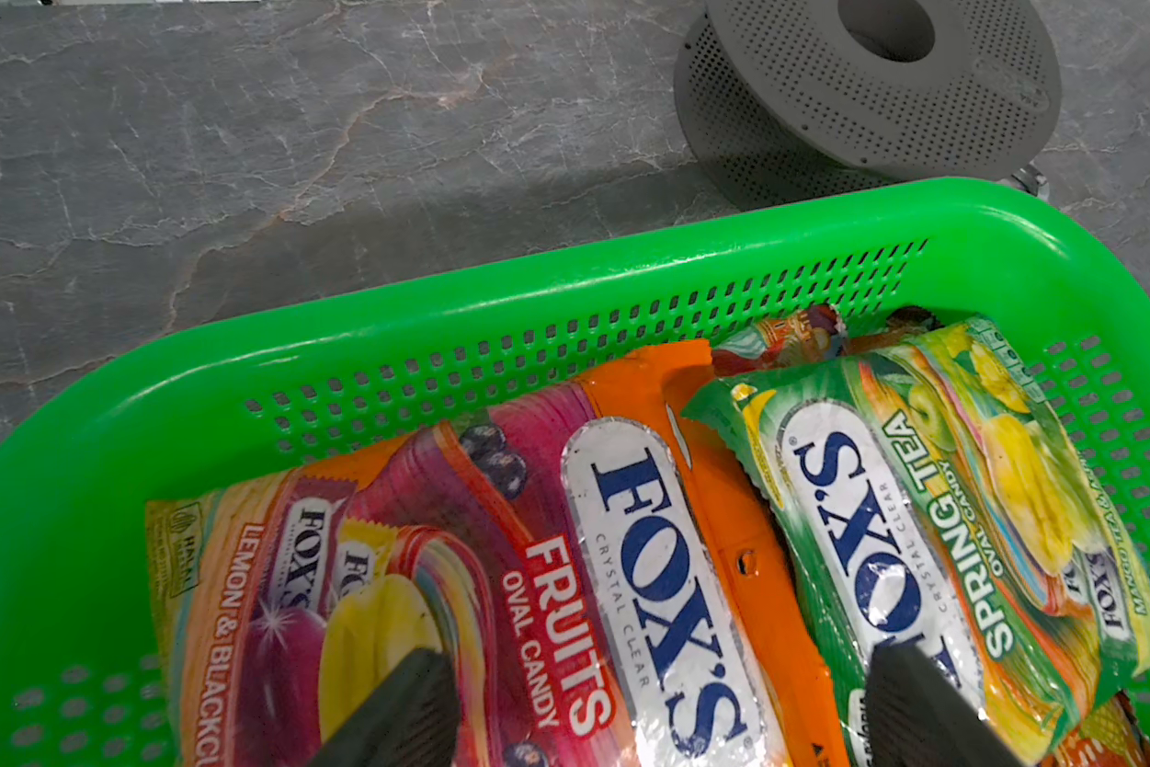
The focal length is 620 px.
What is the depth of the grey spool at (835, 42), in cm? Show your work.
Physical size ~ 18.8 cm
Opposite edges: (707, 9), (1059, 101)
Size in pixels = sqrt((1059 - 707)**2 + (101 - 9)**2) = 364 px
Depth = focal length * physical size / size in pixels = 620 * 18.8 / 364 = 32.0 cm
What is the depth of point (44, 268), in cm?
25.9
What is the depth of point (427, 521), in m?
0.167
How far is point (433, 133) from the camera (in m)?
0.320
